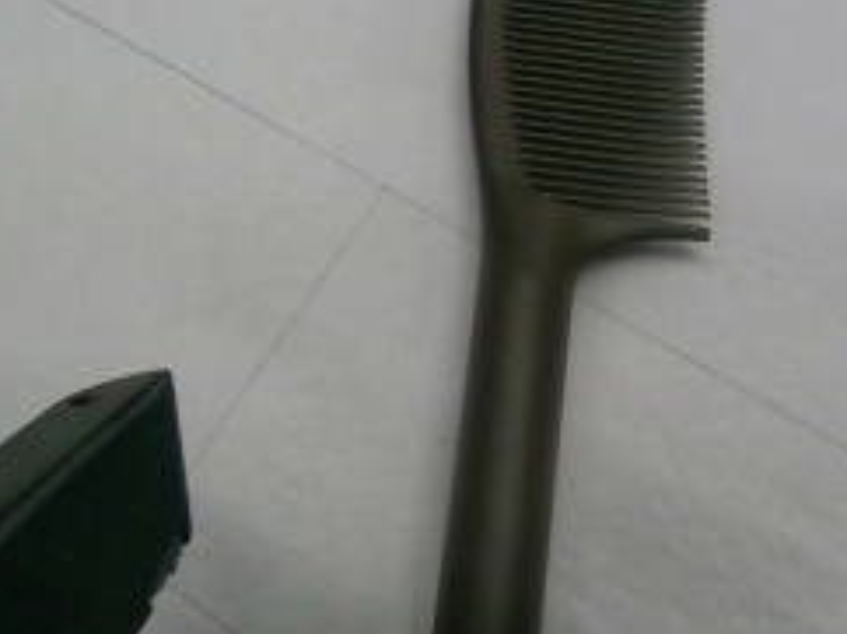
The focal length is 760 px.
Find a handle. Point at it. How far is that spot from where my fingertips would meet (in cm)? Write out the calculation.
Where the fingertips would meet: at (538, 408), depth ≈ 11.2 cm
Handle: at (491, 583), depth ≈ 13.5 cm
Ahead = object depth - fingertip depth = 13.5 - 11.2 = 2.3 cm
Right of the fingertips ≈ -0.6 cm
Down from the fingertips ≈ 3.2 cm
Straight-line distance = √(ahead² + right² + down²) = √(2.3² + (-0.6)² + 3.2²) = 4.0 cm
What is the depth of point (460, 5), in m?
0.175
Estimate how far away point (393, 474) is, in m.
0.152
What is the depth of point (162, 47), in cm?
17.7
